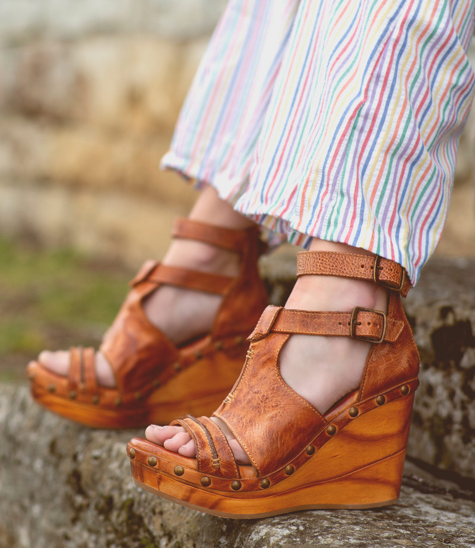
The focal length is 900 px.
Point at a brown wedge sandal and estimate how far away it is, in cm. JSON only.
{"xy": [293, 425], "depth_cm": 69.6}
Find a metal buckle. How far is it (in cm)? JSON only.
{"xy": [383, 282], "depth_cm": 70.6}
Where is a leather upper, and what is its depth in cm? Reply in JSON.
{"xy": [276, 402], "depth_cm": 70.1}
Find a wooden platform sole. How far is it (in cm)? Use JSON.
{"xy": [312, 478], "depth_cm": 70.7}
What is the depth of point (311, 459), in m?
0.706
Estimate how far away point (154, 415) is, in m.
0.897
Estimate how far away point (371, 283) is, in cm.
71.9
